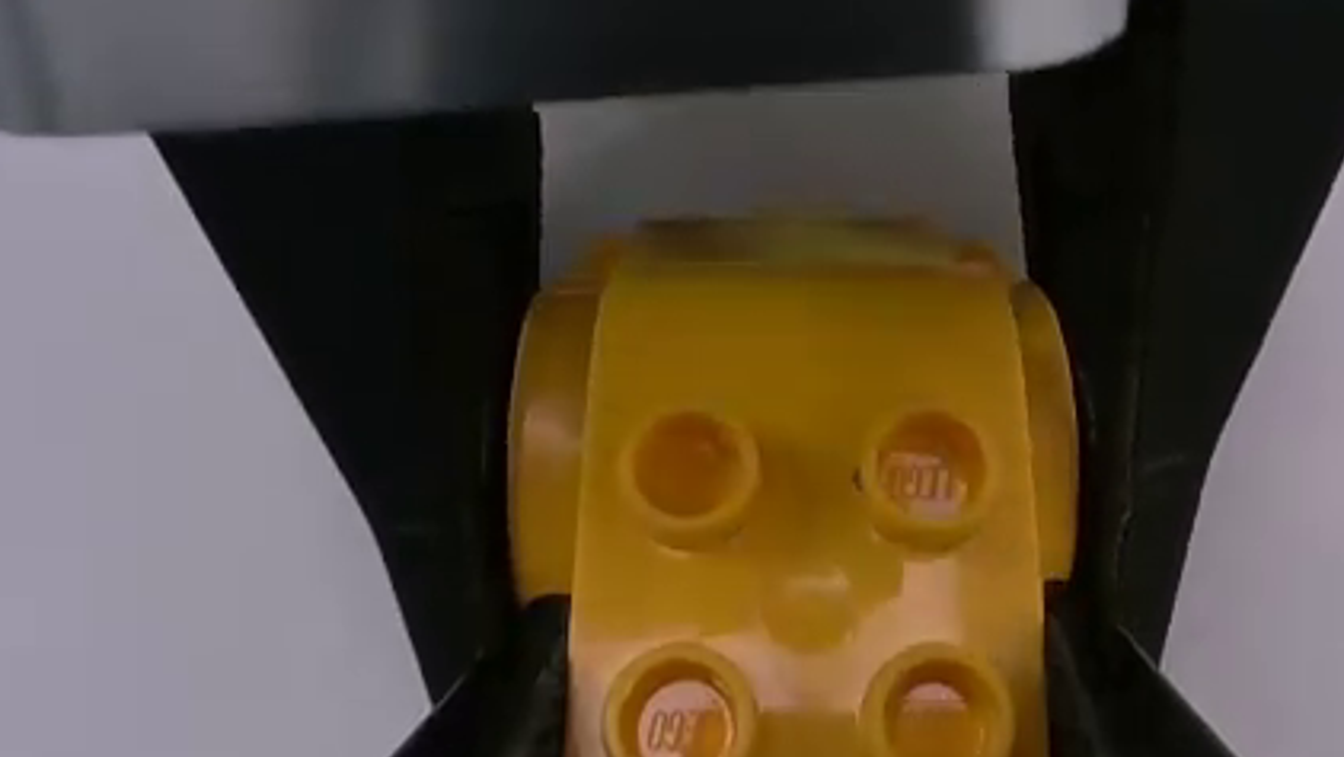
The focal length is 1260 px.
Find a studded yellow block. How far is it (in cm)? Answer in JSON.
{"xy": [809, 704], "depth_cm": 8.3}
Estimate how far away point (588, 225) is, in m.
0.168
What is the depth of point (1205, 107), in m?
0.094
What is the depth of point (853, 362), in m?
0.097
